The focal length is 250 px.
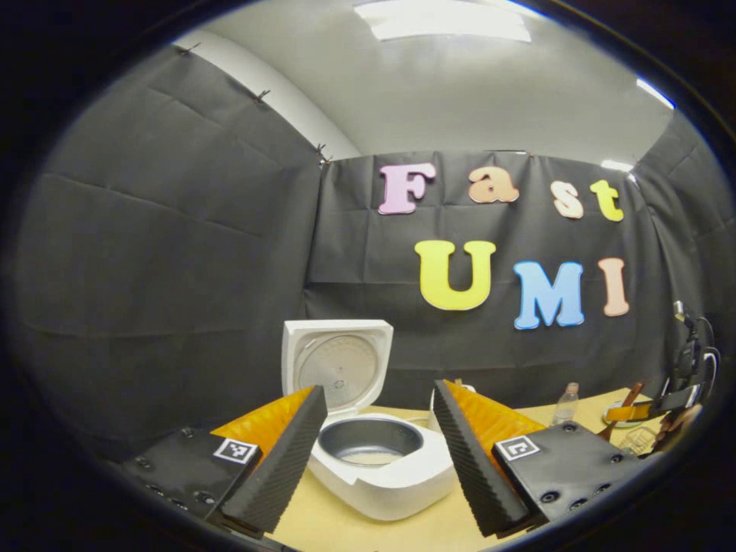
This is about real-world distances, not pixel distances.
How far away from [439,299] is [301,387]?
0.680 meters

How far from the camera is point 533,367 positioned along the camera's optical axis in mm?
735

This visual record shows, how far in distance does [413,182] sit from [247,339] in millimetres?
1105

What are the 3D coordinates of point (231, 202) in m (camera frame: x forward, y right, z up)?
(0.763, -0.502, 0.308)

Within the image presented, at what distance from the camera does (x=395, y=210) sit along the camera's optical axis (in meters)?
1.135

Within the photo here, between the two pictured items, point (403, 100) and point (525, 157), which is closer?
point (525, 157)

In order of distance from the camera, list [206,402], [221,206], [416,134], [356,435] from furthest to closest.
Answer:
[416,134], [221,206], [206,402], [356,435]

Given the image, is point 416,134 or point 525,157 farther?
point 416,134

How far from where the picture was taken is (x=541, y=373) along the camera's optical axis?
71.4 centimetres

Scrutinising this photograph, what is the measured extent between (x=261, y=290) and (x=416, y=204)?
2.676ft

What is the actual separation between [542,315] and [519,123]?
8.178ft

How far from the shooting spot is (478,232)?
0.963 metres

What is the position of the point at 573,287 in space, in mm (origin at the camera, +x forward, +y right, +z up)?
(750, 845, -49)

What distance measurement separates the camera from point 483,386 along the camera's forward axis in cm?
79.4

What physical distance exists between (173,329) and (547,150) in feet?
11.786

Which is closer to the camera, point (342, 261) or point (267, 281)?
point (267, 281)

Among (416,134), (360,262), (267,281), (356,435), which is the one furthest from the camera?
(416,134)

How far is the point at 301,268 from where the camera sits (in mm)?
1166

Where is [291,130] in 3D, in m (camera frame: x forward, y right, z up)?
(1.068, -0.425, 0.896)

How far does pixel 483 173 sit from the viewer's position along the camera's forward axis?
3.341ft

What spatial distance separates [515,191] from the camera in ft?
3.069

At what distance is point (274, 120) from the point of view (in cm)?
92.3

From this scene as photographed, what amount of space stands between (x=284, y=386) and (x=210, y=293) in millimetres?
474
